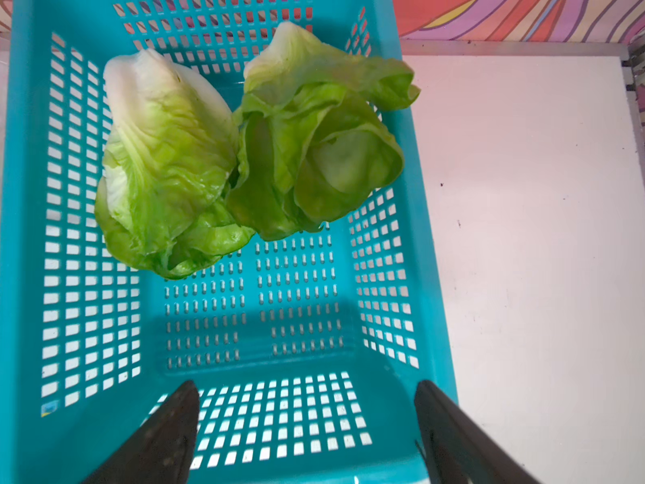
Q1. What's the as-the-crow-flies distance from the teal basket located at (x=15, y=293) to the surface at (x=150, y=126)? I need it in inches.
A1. 5.1 inches.

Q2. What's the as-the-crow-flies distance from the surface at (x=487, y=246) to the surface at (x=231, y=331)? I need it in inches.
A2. 10.6 inches.

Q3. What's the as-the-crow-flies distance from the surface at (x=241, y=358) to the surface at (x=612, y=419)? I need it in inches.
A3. 14.1 inches.

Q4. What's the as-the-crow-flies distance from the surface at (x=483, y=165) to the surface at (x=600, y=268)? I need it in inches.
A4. 6.1 inches.

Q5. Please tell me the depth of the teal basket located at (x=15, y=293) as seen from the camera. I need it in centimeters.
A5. 15.3 centimeters.

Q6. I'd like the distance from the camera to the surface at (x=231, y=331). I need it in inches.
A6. 10.0 inches.

